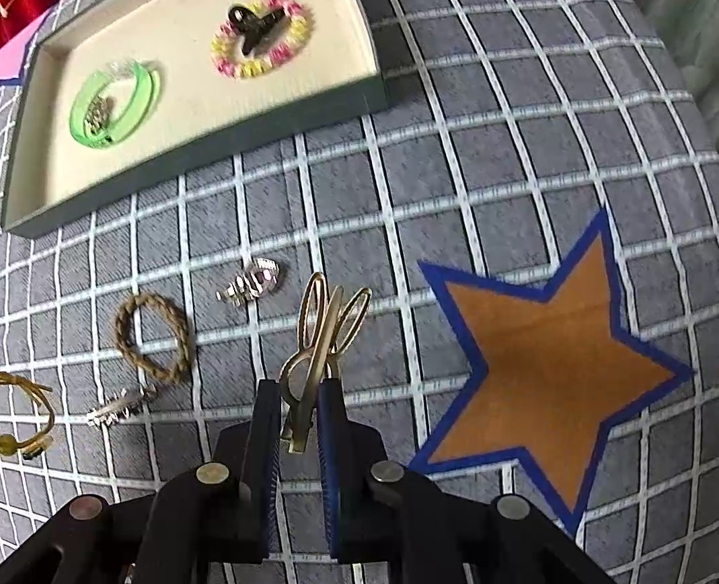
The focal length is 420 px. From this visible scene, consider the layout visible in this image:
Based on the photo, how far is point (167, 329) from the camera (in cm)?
21.7

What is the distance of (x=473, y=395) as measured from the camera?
0.605 feet

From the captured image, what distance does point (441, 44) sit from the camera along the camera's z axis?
0.694ft

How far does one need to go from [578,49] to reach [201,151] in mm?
238

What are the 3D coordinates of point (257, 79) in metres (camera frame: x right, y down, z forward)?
(-0.059, -0.132, 0.226)

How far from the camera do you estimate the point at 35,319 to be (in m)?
0.239

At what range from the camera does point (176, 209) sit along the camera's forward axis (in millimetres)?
226

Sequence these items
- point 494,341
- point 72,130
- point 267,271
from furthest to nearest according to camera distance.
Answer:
point 72,130 > point 267,271 > point 494,341

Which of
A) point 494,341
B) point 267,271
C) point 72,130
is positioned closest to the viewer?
point 494,341

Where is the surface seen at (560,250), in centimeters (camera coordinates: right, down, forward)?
(10.0, -2.0, 18.7)

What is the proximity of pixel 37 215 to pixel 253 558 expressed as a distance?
0.897 ft

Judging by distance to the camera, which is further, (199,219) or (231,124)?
(199,219)

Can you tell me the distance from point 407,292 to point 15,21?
3.365ft

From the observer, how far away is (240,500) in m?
0.068

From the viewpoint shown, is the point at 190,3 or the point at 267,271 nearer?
the point at 267,271

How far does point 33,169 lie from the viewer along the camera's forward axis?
250 mm

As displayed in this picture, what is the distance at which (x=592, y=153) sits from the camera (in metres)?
0.190

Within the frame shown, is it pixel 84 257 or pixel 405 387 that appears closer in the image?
pixel 405 387

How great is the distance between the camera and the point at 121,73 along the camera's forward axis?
25.0 cm

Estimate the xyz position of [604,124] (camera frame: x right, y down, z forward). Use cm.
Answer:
(14.2, -9.1, 19.0)

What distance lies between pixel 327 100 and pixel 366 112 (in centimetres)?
2.8

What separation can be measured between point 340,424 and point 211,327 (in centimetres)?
13.9

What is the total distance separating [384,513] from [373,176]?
171mm
